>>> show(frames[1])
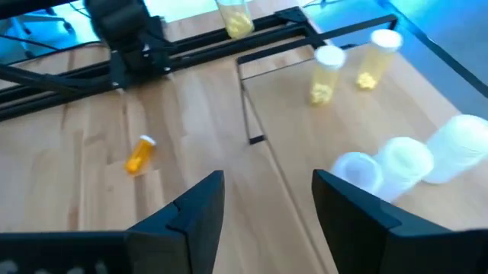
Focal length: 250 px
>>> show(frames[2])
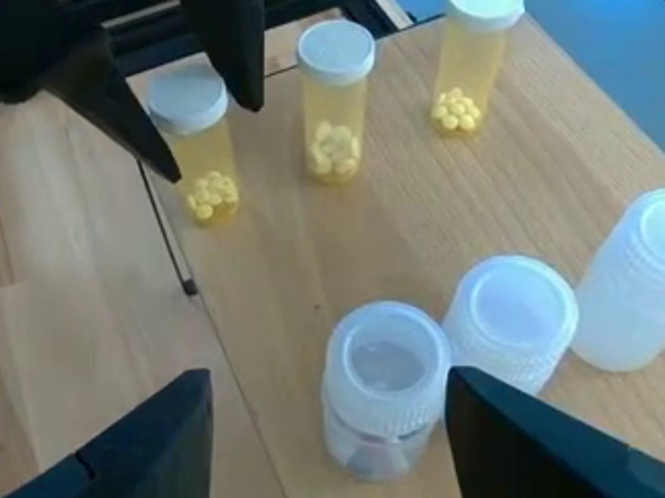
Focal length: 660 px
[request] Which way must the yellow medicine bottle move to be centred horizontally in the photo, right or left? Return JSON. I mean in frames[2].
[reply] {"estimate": "left"}
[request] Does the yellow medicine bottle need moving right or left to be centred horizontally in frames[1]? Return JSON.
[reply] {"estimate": "right"}
